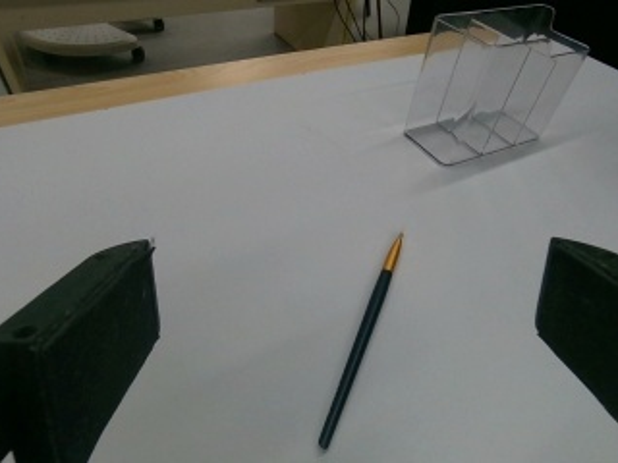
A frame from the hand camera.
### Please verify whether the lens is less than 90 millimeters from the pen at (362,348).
No

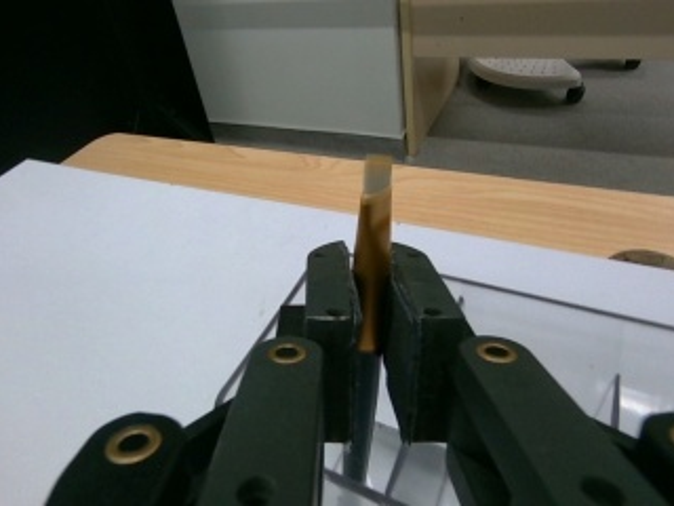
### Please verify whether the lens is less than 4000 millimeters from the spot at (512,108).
Yes

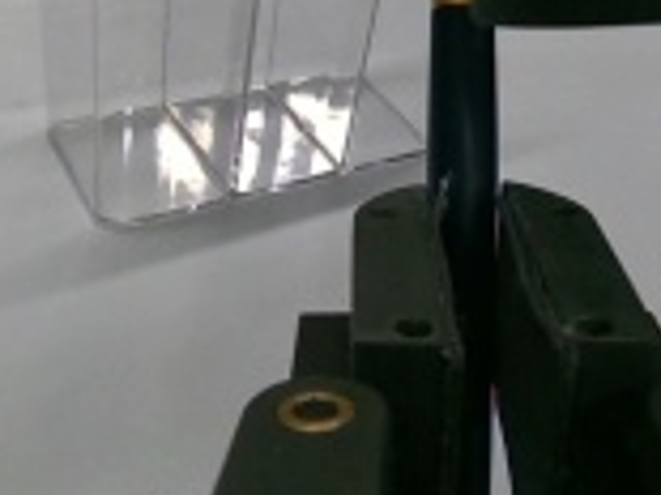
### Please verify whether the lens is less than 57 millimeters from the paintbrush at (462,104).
No

